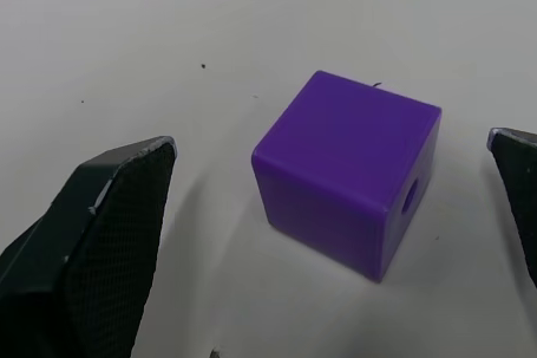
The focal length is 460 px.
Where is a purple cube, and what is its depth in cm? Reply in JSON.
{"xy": [341, 164], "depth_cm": 8.6}
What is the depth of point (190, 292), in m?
0.101
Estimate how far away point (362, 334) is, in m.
0.091
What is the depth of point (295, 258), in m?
0.104
